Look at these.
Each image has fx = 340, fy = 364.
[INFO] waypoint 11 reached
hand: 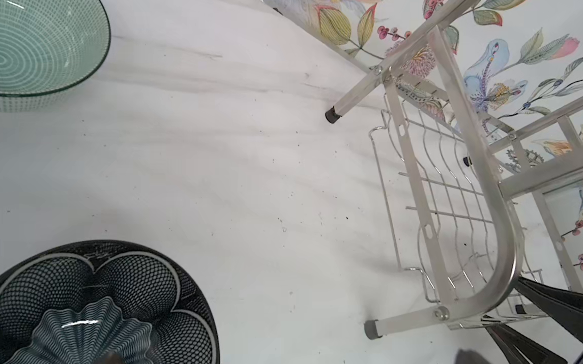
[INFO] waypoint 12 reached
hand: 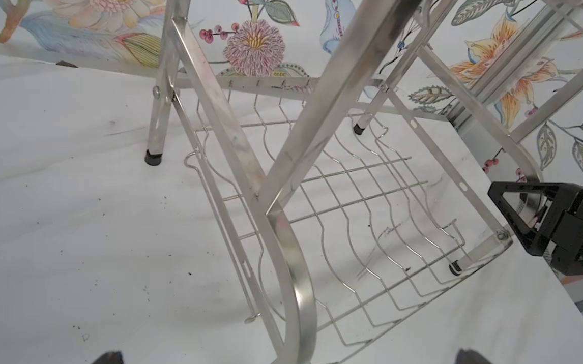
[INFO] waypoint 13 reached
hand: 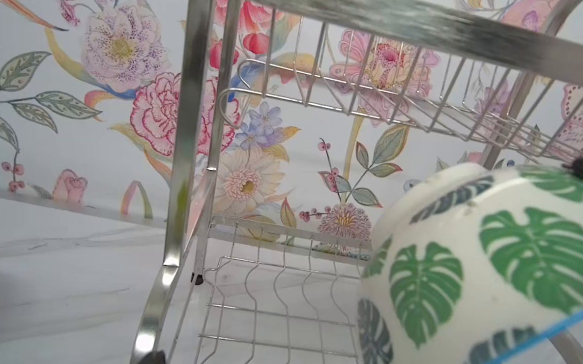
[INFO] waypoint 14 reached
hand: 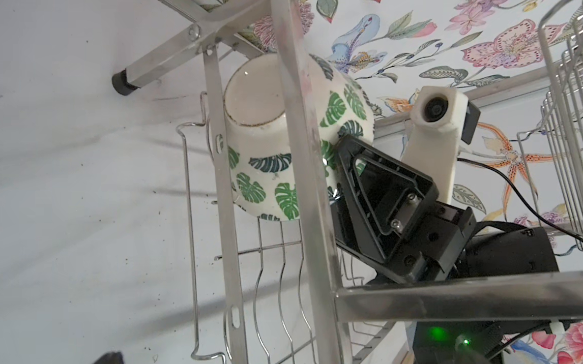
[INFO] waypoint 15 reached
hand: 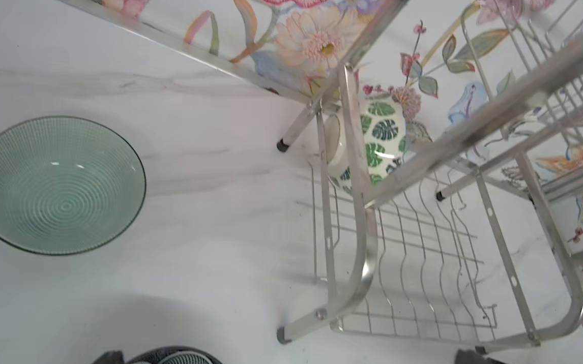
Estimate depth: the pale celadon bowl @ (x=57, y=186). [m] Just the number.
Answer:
0.299
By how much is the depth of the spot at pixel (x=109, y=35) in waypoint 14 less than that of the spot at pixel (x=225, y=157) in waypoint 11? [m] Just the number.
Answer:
0.049
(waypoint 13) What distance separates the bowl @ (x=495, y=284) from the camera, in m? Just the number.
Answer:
0.078
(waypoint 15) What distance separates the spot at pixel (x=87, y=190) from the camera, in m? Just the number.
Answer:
0.310
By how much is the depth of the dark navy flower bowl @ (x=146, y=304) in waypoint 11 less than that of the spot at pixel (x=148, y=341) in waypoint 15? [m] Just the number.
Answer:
0.095
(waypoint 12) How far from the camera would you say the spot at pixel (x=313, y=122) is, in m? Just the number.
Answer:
0.142
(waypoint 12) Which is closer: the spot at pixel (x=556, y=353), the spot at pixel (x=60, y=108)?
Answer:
spot at pixel (x=60, y=108)
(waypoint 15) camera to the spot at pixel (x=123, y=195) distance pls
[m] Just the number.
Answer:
0.303
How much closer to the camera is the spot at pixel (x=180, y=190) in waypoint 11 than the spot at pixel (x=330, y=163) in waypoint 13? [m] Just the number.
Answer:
0.282
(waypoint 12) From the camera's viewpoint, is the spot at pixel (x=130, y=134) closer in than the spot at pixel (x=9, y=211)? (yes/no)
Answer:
no
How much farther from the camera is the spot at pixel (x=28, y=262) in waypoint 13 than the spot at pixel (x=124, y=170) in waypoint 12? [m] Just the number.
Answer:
0.077
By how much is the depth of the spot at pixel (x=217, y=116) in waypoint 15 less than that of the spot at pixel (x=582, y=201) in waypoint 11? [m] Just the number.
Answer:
0.272
